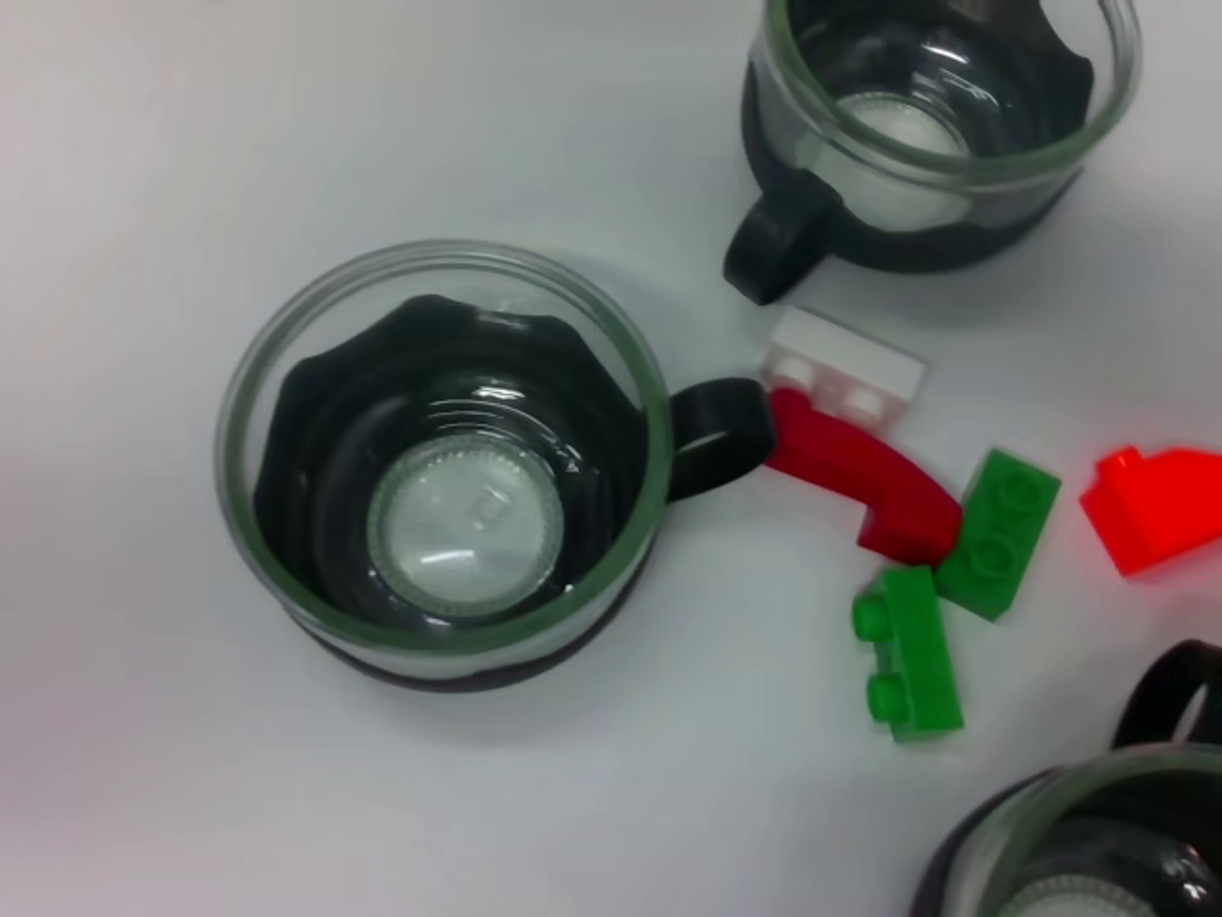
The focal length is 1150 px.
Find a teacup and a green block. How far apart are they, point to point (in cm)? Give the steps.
Teacup: at (449, 469), depth: about 24.3 cm
Green block: at (915, 652), depth: about 22.6 cm
Offset across the image: about 10.0 cm
Depth offset = 24.3 - 22.6 = 1.7 cm
Total distance = sqrt(offset across the image^2 + depth offset^2) = sqrt(10.0^2 + 1.7^2) = 10.1 cm
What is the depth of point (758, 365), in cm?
25.9
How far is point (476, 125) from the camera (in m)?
0.279
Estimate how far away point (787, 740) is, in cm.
22.9
